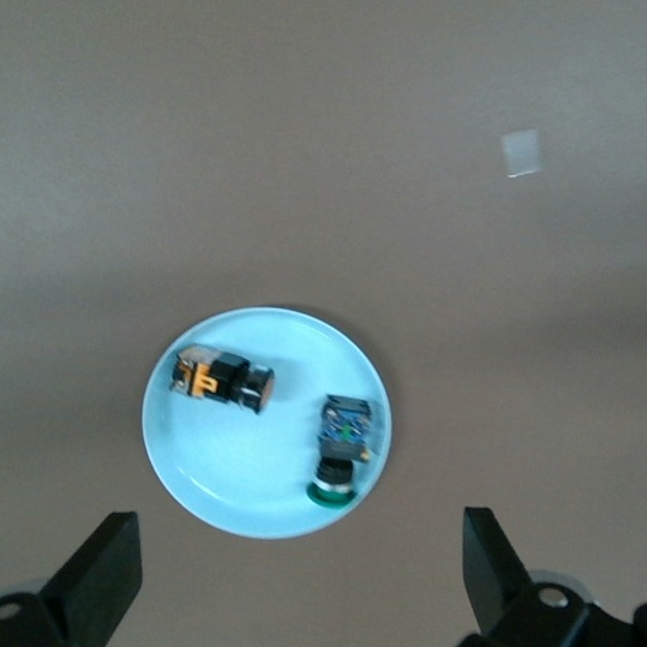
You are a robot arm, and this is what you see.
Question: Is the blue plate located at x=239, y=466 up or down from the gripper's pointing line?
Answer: down

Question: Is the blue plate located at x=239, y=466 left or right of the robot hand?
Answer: left

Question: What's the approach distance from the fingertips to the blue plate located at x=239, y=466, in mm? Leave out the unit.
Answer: 261

